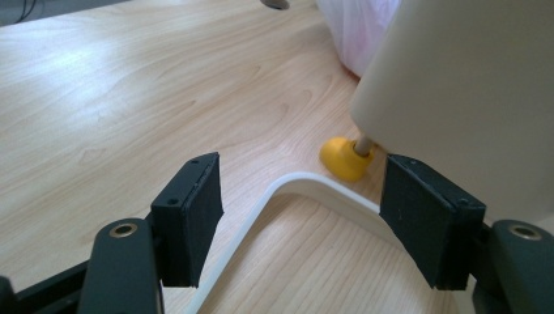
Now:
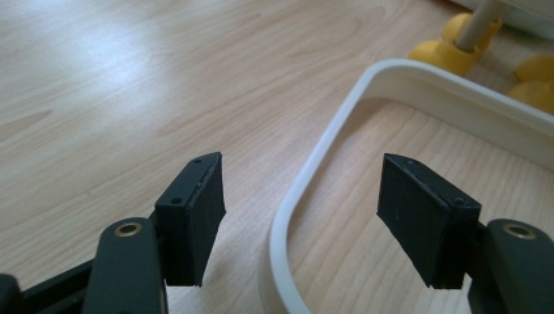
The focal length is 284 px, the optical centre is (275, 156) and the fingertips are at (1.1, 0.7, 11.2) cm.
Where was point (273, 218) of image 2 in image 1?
out of view
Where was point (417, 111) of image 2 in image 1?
[321, 206]
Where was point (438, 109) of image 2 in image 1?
[336, 206]
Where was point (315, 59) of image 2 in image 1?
[239, 152]
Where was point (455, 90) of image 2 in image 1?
[344, 199]
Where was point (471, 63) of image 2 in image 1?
[365, 166]
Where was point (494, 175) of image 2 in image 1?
[374, 268]
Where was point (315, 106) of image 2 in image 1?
[231, 205]
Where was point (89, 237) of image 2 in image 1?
out of view
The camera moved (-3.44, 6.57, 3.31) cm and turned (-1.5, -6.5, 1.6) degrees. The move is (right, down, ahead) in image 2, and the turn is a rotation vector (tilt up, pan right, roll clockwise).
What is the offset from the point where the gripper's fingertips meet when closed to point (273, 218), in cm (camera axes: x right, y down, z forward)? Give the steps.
Match in image 1: out of view, so can't triangulate
Depth by eye ≈ 11.1 cm
Right of the camera = (x - centre x) · depth / focal length = (273 - 275) · 11.1 / 284 = -0.1 cm
Down from the camera = (y - centre y) · depth / focal length = (218 - 156) · 11.1 / 284 = 2.4 cm
From the fingertips = (right, down, depth) - fingertips = (-0.1, 2.4, 11.1) - (1.1, 0.7, 11.2) = (-1.2, 1.7, -0.1) cm
Between the fingers? maybe
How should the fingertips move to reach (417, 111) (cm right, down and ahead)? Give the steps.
Match in image 1: (321, 206)
Lens distortion: small
Without the rotation = (321, 206) rotated by (1.5, 6.5, -1.6) degrees = (356, 198)
Shift in y = 198 - 111 = 87 px
Pixels from centre = 198 - 156 = 42 px
Depth = (focal length · move down - pixels from centre · move ahead) / shift = (284 · 6.57 - 42 · 3.31) / 87 = (1865.88 - 139.02) / 87 = 1726.86 / 87 = 19.8 cm
Right of the camera = (x - centre x) · depth / focal length = (417 - 275) · 19.8 / 284 = 9.9 cm
Down from the camera = (y - centre y) · depth / focal length = (111 - 156) · 19.8 / 284 = -3.1 cm
From the fingertips = (right, down, depth) - fingertips = (9.9, -3.1, 19.8) - (1.1, 0.7, 11.2) = (8.8, -3.8, 8.6) cm
Between the fingers? no
